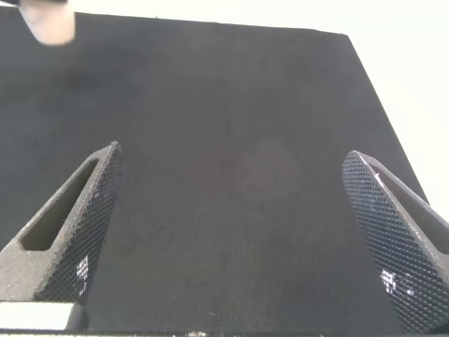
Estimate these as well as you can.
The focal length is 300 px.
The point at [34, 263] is 21 cm above the table.
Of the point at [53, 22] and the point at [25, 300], the point at [53, 22] is lower.
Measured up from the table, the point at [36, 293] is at 22 cm.
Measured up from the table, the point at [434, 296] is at 21 cm.
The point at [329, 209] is 0 cm above the table.
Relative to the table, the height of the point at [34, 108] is 0 cm.
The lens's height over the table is 29 cm.
